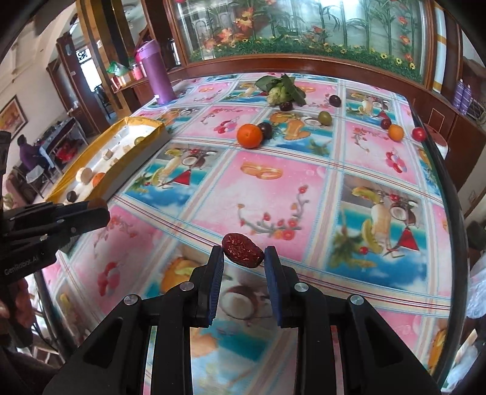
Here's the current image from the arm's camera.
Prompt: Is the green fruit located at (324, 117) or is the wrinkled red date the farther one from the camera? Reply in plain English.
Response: the green fruit

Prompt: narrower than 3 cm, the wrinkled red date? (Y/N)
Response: Y.

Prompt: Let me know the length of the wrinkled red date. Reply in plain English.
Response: Somewhere around 3.0 cm.

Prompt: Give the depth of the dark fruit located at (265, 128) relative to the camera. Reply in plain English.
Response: Its depth is about 25.7 cm.

